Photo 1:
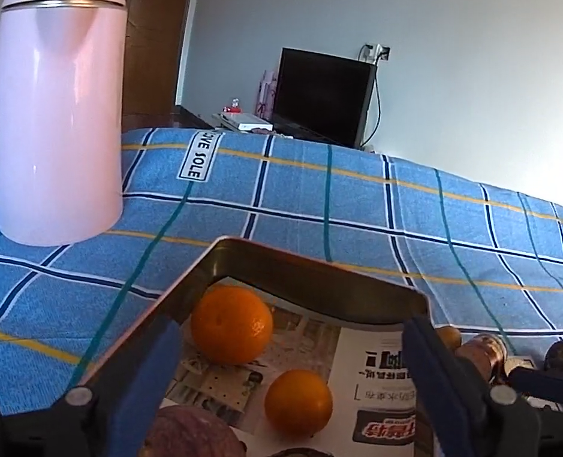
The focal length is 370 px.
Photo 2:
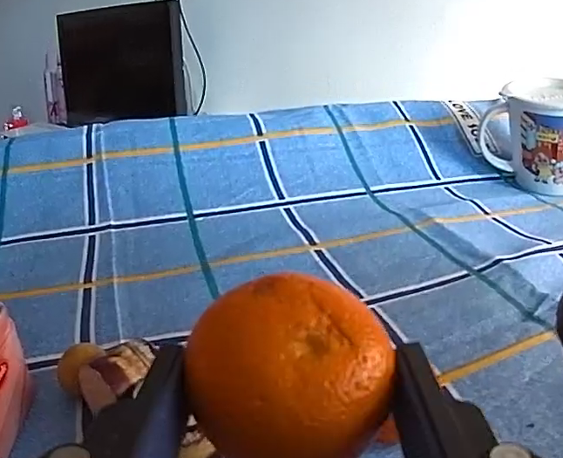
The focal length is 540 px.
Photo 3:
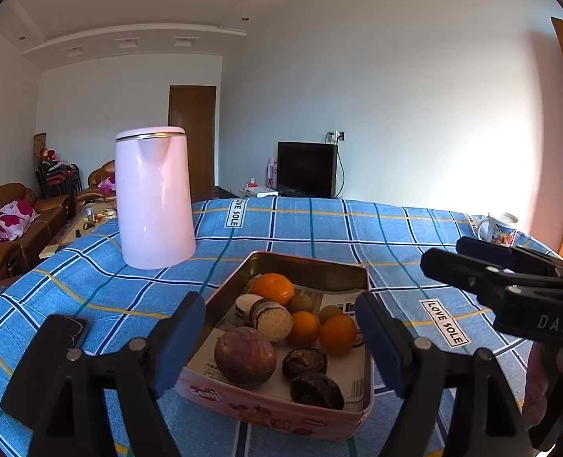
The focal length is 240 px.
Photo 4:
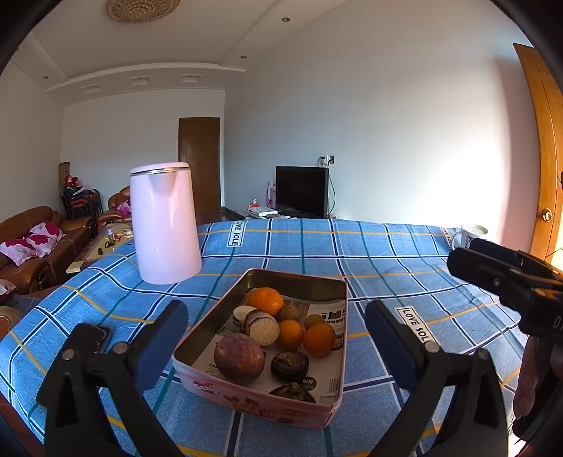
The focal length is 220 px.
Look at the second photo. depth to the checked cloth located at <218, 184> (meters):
0.44
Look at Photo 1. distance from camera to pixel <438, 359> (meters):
0.09
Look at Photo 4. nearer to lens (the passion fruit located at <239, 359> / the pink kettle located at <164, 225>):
passion fruit
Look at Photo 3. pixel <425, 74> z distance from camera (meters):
1.05
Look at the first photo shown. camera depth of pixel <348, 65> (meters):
1.61
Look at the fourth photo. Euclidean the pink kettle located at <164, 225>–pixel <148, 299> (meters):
0.13
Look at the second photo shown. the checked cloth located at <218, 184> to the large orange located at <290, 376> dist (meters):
0.36
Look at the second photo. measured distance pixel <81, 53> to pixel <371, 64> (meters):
1.19
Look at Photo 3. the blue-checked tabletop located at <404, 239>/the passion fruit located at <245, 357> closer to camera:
passion fruit
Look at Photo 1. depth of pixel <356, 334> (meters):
0.25
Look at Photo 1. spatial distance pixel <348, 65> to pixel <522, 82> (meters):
0.82
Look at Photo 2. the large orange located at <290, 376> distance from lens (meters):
0.10
